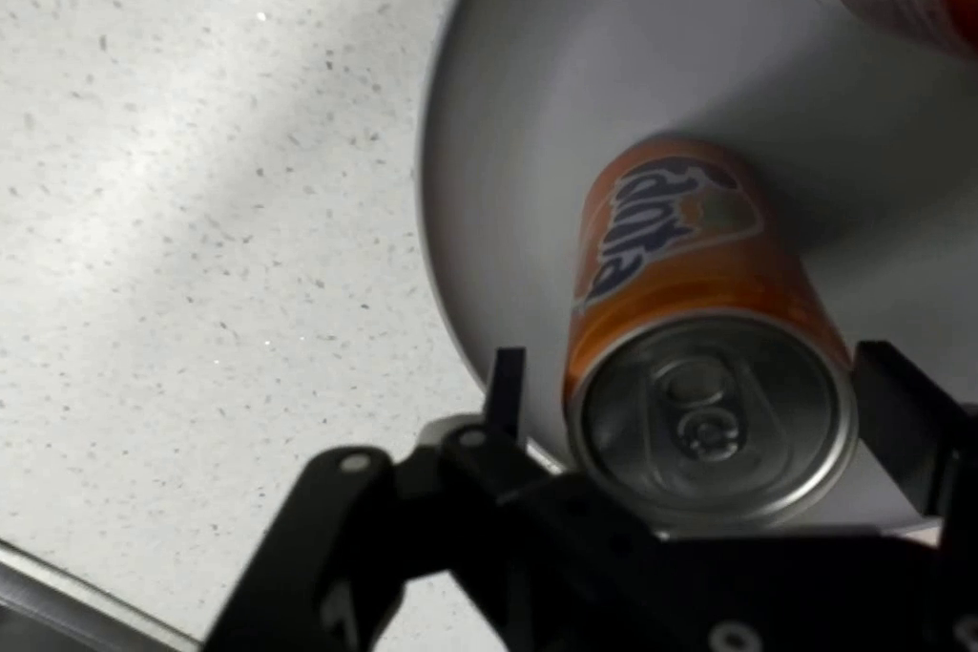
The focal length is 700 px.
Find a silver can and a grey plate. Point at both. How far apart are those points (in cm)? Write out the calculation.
Silver can: at (714, 405), depth ≈ 14.0 cm
Grey plate: at (968, 197), depth ≈ 21.4 cm
Difference across the image ≈ 10.8 cm
Depth difference = 21.4 - 14.0 = 7.4 cm
Distance = √(difference across the image² + depth difference²) = √(10.8² + 7.4²) = 13.1 cm
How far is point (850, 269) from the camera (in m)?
0.227
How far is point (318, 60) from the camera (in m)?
0.203
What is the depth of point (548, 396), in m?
0.248
